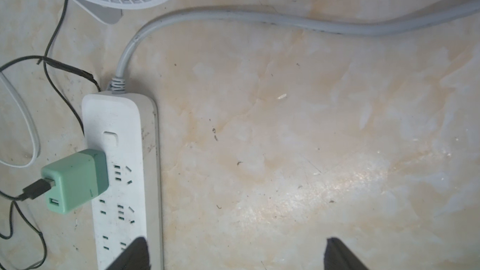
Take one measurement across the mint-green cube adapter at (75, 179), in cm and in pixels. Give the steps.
Actual span ≈ 4.2 cm
Edge pixels: (66, 157), (85, 202)
Apparent span = √((85 − 66)² + (202 − 157)²) = 49 px
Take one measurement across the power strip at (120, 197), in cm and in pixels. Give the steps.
Actual span ≈ 7.0 cm
Edge pixels: (92, 200), (160, 195)
Apparent span = √((160 − 92)² + (200 − 195)²) = 68 px
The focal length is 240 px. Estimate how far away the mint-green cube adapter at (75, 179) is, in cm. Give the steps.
Depth = focal length × actual span / apparent span = 240 × 4.2 / 49 = 20.6 cm
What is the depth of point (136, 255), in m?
0.080
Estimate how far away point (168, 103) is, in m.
0.231
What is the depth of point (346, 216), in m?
0.193
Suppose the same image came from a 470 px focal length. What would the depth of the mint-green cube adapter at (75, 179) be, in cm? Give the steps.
Depth = focal length × actual span / apparent span = 470 × 4.2 / 49 = 40.3 cm
